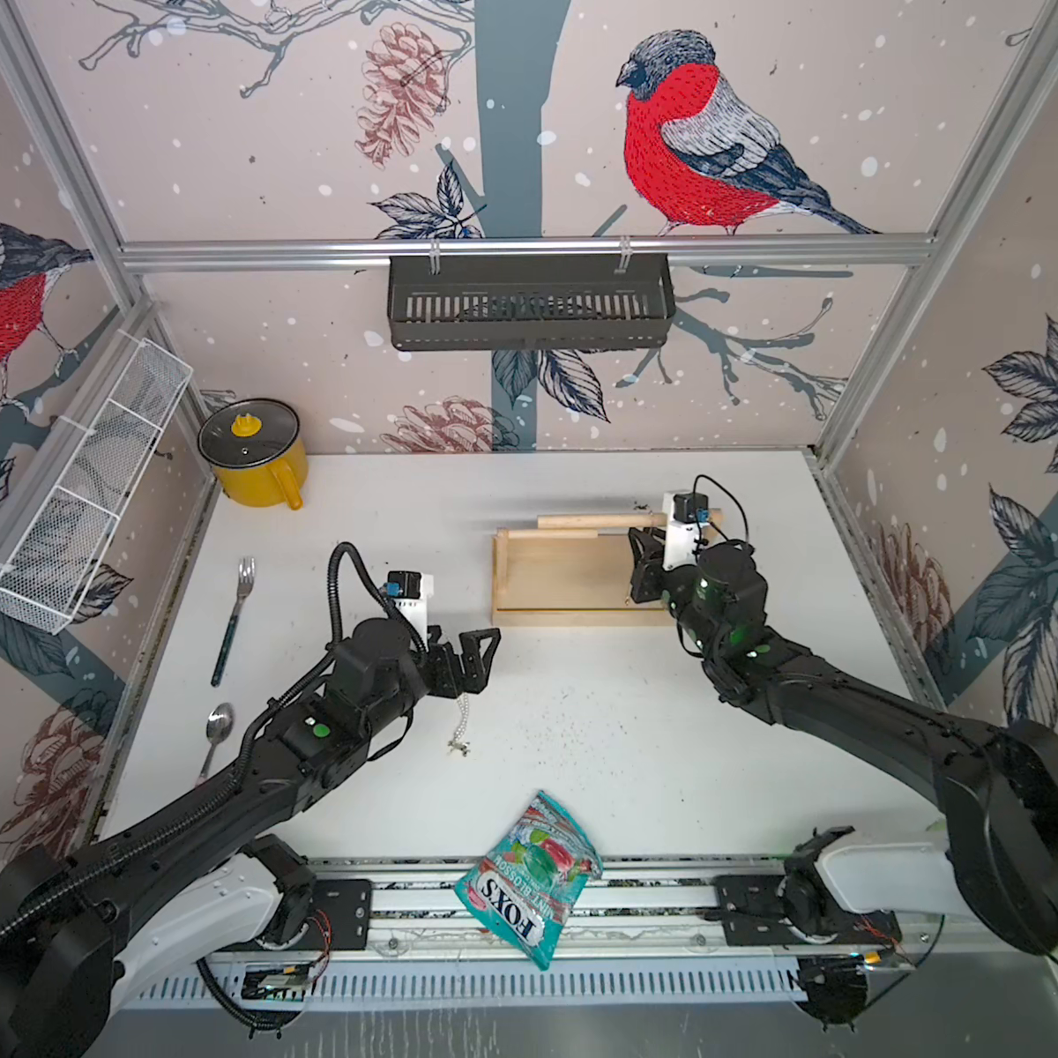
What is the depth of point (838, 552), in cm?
109.3
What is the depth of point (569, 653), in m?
0.977
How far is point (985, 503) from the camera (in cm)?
83.2
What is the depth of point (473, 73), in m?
0.803
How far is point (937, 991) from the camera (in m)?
0.710
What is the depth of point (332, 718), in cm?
63.1
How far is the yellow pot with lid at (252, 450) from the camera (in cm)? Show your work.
Physical span ≈ 19.5 cm
Edges: (245, 503), (260, 398)
Apparent span = √((260 - 245)² + (503 - 398)²) = 106 px
Focal length ≈ 640 px
Distance from the camera = focal length · physical span / apparent span = 640 · 19.5 / 106 = 117.7 cm
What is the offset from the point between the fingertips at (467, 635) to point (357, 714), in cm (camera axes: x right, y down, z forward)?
-9.9, 3.6, -20.1
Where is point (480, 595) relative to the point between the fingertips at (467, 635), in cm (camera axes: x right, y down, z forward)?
1.5, -2.0, 22.6
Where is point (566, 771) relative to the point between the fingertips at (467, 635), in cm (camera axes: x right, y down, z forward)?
13.1, 19.3, 5.1
